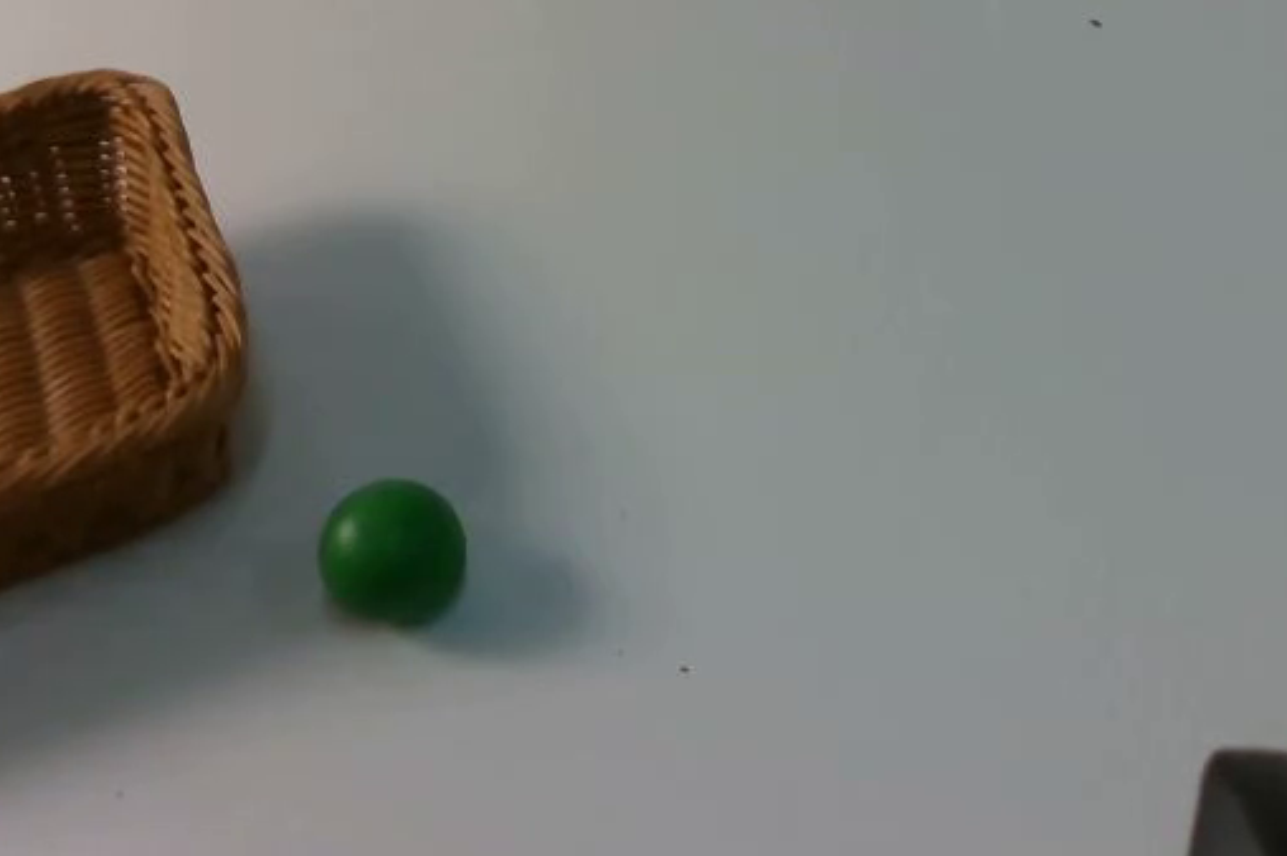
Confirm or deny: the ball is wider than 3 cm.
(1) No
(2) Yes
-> 2
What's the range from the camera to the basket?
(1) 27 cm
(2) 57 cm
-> 2
